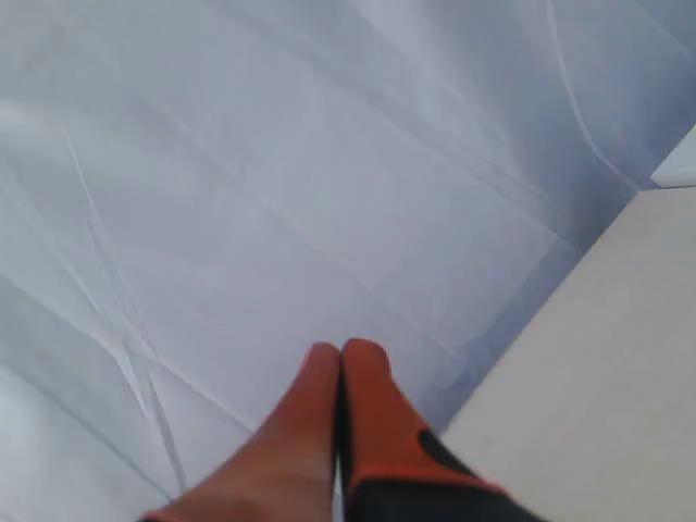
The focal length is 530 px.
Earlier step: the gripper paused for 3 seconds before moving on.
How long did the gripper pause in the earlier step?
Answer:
3 seconds
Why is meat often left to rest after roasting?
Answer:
Resting lets the juices settle back through the meat, so less runs out when it is cut.
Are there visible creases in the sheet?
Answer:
Yes, the sheet has several visible creases.
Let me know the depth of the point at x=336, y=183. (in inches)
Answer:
about 28.5 inches
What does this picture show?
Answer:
A tilted view past reddish-orange gripper fingers shows a pale, plain surface beside a creased, light grey-blue sheet.
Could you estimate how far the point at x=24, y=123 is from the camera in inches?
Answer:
about 27.2 inches
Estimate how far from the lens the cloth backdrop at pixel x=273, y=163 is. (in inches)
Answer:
about 28.2 inches
